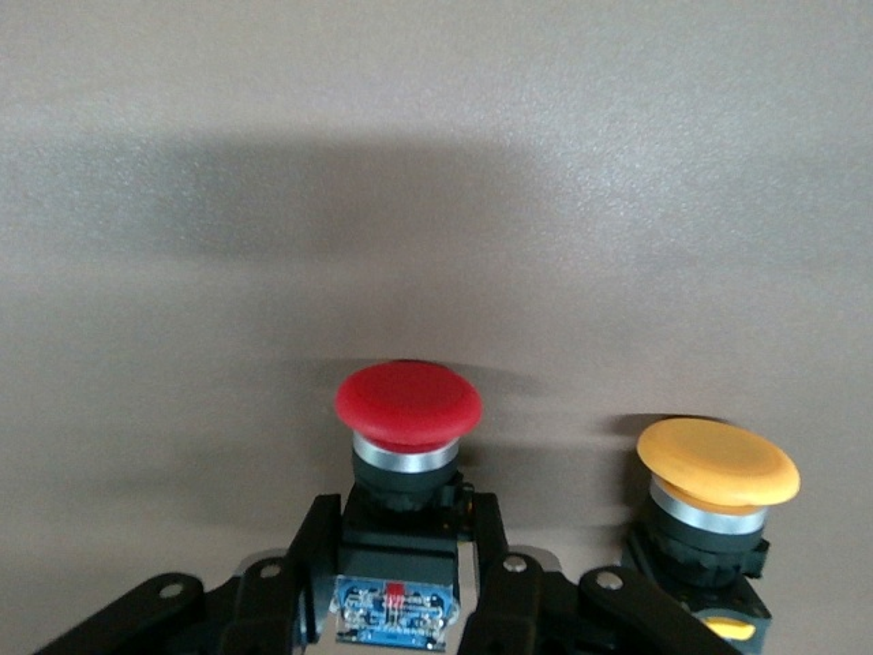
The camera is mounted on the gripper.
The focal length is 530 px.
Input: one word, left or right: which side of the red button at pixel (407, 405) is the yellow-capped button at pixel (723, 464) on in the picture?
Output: right
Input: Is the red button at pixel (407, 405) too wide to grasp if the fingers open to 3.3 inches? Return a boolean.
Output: false
